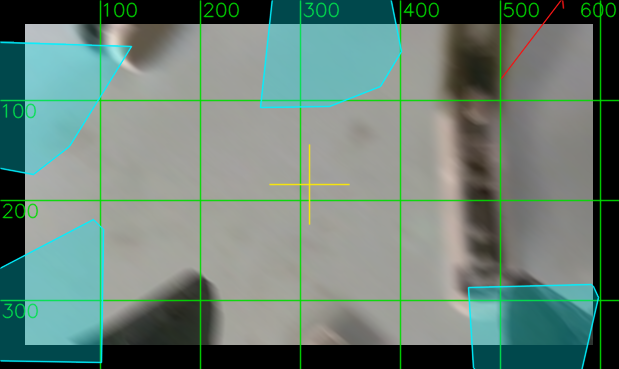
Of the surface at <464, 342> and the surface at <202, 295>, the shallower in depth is the surface at <202, 295>.
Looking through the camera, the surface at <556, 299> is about 122 mm away.
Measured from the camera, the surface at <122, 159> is 341 mm away.
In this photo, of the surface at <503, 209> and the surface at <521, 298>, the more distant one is the surface at <503, 209>.
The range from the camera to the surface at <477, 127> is 289 mm.
